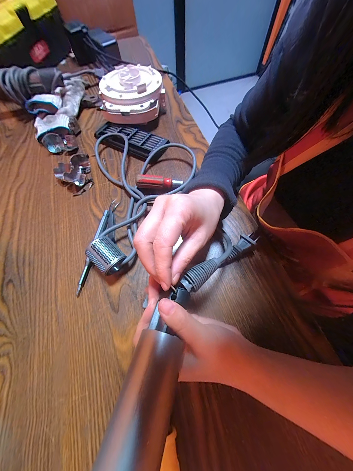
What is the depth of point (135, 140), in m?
0.364
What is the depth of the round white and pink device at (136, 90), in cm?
40.2
